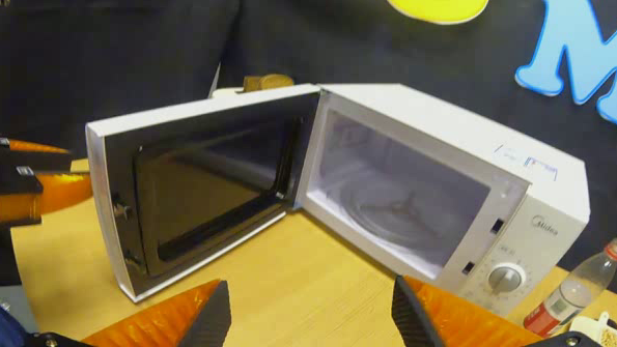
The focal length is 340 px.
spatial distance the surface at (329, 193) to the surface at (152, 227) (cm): 35.0
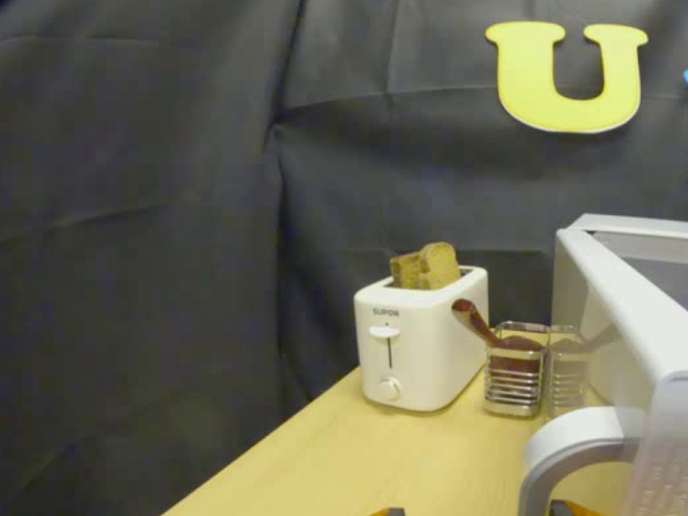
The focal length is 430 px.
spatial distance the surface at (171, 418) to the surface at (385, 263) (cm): 57.6
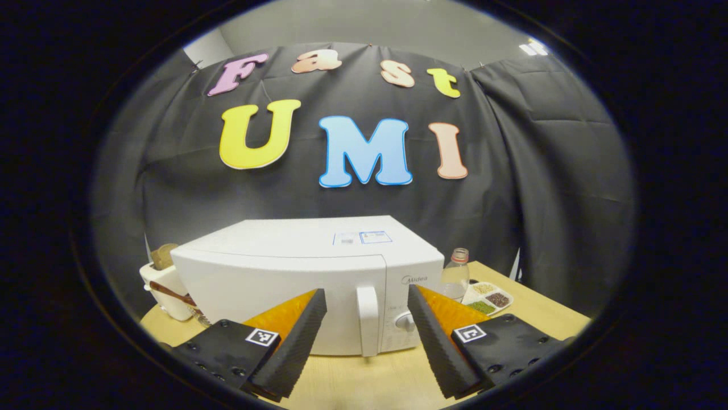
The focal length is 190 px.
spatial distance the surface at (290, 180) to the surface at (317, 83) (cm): 53.6
